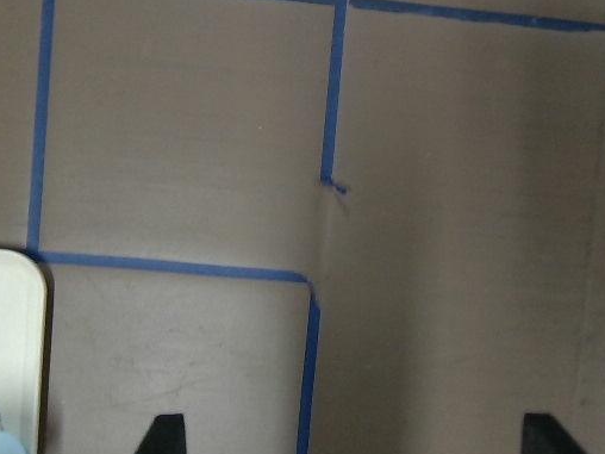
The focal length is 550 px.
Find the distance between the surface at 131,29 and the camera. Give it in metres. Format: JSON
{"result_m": 0.463}
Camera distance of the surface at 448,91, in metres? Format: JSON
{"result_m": 0.476}
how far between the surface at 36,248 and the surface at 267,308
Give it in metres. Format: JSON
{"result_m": 0.196}
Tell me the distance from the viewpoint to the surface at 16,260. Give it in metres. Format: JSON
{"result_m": 0.458}
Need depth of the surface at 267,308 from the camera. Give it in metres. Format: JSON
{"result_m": 0.469}
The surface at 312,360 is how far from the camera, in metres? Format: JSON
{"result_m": 0.471}
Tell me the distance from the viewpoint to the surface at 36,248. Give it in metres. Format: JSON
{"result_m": 0.461}
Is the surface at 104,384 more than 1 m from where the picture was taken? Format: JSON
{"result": false}
